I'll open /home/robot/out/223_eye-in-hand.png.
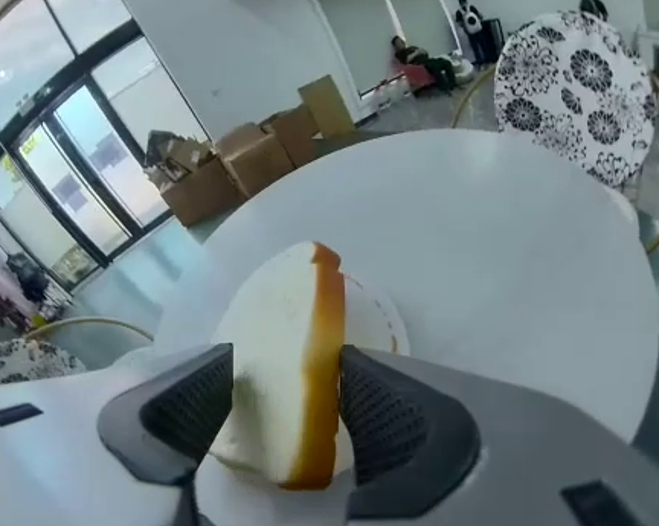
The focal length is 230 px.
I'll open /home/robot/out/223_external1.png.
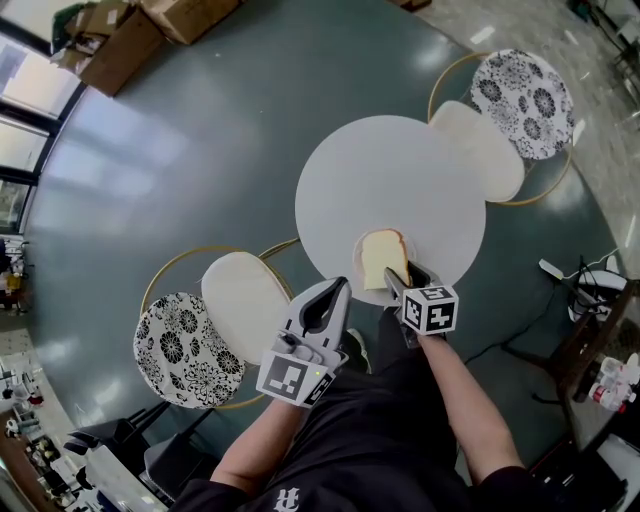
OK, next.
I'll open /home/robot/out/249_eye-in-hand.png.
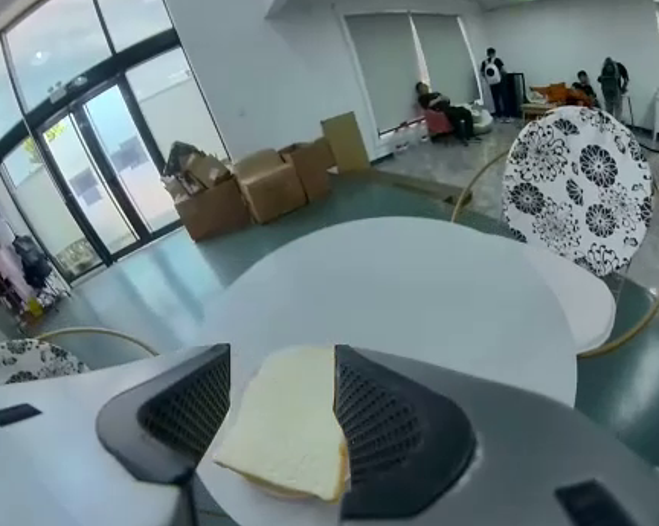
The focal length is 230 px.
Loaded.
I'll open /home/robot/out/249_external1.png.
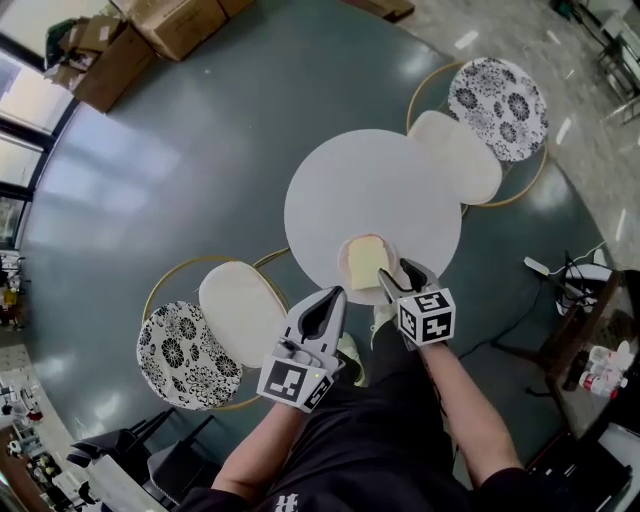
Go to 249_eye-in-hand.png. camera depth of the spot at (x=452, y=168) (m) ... 2.93
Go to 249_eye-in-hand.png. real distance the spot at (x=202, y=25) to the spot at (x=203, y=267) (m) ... 3.08
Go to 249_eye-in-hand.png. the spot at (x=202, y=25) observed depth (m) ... 1.68
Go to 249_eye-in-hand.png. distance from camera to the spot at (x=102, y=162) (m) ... 1.99
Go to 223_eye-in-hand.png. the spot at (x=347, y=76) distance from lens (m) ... 2.96
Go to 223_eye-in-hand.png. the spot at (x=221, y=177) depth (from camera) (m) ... 2.27
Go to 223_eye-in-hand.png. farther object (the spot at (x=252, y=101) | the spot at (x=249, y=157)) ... spot at (x=252, y=101)
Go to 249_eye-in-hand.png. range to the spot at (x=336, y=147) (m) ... 3.20
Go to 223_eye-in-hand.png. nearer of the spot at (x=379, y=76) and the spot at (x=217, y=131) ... spot at (x=217, y=131)
